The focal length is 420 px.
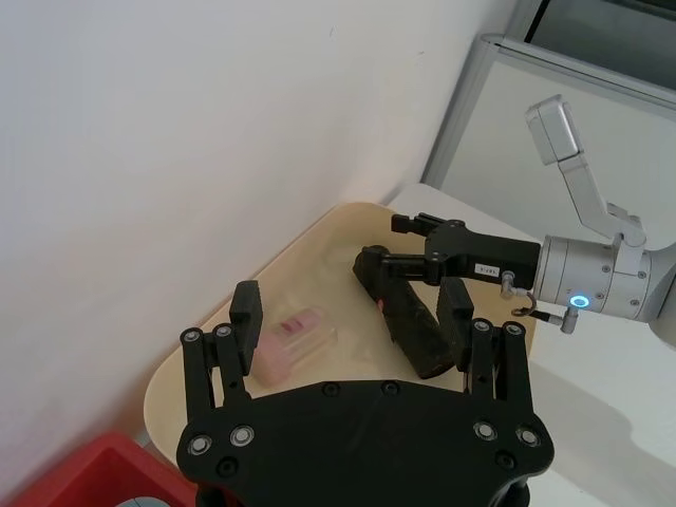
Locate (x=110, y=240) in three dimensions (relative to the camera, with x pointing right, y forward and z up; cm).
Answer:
(-11.9, 21.8, 0.8)

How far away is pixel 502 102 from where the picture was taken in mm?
674

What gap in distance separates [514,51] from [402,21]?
0.316 metres

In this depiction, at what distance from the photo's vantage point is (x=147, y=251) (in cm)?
24.7

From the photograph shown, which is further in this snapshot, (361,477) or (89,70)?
(89,70)

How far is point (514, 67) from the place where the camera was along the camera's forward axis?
2.096 feet

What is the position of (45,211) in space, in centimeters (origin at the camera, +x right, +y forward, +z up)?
(-12.7, 17.9, 1.9)

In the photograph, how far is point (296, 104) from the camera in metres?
0.310

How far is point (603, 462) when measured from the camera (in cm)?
40.8

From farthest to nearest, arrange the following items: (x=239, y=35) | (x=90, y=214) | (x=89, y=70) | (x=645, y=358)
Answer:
1. (x=645, y=358)
2. (x=239, y=35)
3. (x=90, y=214)
4. (x=89, y=70)

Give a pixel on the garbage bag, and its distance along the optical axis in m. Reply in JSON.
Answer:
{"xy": [413, 326], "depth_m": 0.424}

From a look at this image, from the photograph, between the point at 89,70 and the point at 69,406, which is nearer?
the point at 89,70

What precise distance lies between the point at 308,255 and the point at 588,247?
0.886ft

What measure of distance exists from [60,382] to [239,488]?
0.648ft

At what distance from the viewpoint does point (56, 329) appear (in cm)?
21.4

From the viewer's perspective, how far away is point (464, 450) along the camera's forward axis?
0.094m

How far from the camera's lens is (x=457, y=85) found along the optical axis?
68.6cm

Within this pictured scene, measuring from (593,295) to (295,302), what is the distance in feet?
0.931
